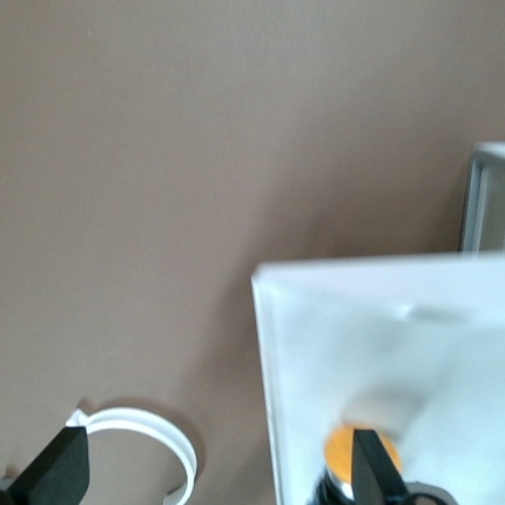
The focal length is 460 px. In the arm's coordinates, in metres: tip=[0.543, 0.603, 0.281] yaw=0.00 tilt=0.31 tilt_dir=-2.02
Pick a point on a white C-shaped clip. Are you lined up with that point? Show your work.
White C-shaped clip: pixel (122, 417)
Where the gripper would land: (280, 221)
Offset right in the picture: about -0.187 m
Offset up in the picture: about -0.245 m
Picture right, in the arm's axes = (cos(yaw), sin(yaw)) = (cos(0.00), sin(0.00)) = (1.000, 0.000)
Picture up, in the arm's axes = (-sin(yaw), cos(yaw)) = (0.000, 1.000)
Move = offset right * picture right + offset up * picture up = -0.187 * (1.000, 0.000) + (-0.245) * (0.000, 1.000) = (-0.187, -0.245) m
New position = tip + move = (0.543, 0.603) + (-0.187, -0.245) = (0.356, 0.358) m
Length of the move = sqrt((-0.187)^2 + (-0.245)^2) = 0.308 m
Lined up (within 0.02 m)? 0.308 >= 0.02, so no
